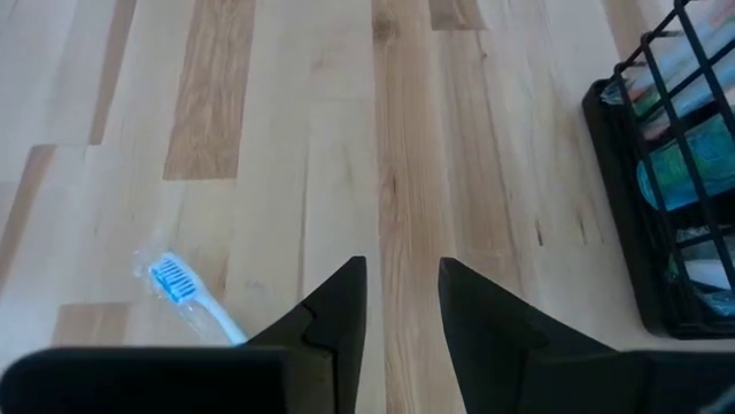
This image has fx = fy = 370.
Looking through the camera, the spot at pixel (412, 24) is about 27.2 centimeters away.
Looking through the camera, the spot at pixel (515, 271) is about 21.0 centimeters away.
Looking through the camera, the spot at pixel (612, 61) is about 26.2 centimeters away.
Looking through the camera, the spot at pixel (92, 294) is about 20.5 centimeters away.
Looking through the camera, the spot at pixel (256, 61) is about 26.0 centimeters away.
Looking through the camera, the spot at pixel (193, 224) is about 21.9 centimeters away.
